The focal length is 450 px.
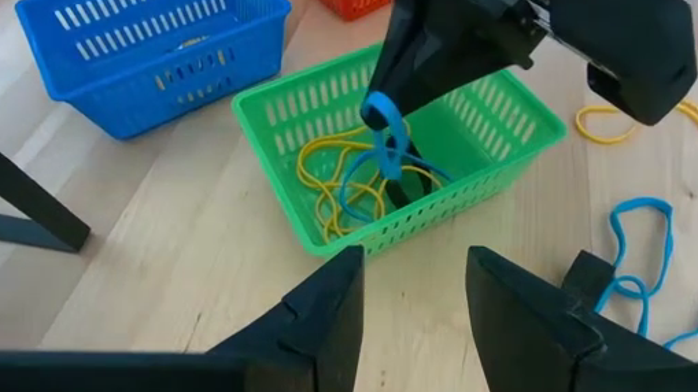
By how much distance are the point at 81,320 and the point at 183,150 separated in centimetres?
11.8

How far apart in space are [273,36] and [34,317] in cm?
21.4

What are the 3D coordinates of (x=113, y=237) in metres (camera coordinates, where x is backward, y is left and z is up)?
(-0.266, 0.138, -0.024)

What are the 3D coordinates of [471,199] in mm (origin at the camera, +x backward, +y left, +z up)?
(-251, -70, -2)

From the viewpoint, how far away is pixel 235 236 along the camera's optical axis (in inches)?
10.41

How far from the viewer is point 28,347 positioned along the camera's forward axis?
9.14 inches

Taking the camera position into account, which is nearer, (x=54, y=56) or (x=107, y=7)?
(x=54, y=56)

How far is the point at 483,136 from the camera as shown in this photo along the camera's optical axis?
0.289 m

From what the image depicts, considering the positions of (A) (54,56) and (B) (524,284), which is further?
(A) (54,56)

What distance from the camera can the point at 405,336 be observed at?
0.228 metres

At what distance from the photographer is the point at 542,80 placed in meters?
0.330

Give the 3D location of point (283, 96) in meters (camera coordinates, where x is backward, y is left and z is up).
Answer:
(-0.256, 0.037, 0.057)

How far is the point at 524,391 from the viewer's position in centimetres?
7.3

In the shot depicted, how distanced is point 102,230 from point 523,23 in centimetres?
25.2

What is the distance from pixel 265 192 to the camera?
28.1 cm

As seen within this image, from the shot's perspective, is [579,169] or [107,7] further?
[107,7]

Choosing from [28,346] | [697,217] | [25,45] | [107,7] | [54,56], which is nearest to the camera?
[28,346]

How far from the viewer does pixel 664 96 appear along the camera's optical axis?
0.133 m

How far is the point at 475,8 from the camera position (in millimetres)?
173

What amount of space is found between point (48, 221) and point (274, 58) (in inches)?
6.82

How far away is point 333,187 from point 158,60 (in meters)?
0.128

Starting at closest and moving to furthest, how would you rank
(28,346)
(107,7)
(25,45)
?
(28,346), (107,7), (25,45)

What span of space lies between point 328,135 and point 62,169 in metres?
0.174
